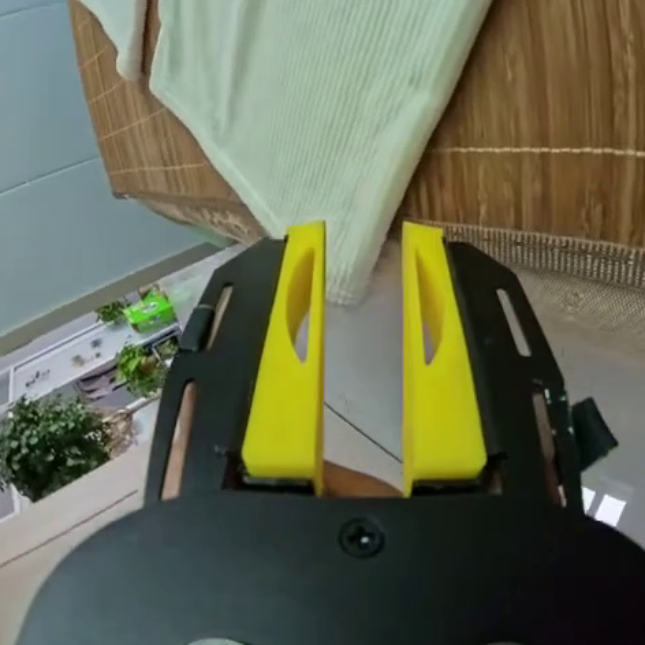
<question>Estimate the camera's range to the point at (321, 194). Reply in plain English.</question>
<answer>Roughly 214 mm from the viewpoint.</answer>
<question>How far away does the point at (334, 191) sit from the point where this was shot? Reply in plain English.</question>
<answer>205 mm.</answer>
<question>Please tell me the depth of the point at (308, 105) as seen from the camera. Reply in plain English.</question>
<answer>187 mm.</answer>
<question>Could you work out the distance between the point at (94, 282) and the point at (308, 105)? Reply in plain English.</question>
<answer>That's roughly 1302 mm.</answer>
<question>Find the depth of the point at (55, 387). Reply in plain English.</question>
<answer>Around 3616 mm.</answer>
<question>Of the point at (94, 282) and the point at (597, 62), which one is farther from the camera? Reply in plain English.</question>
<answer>The more distant is the point at (94, 282).</answer>
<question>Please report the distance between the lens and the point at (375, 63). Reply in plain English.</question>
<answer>Approximately 142 mm.</answer>
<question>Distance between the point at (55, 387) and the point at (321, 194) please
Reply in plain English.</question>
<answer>roughly 4507 mm</answer>
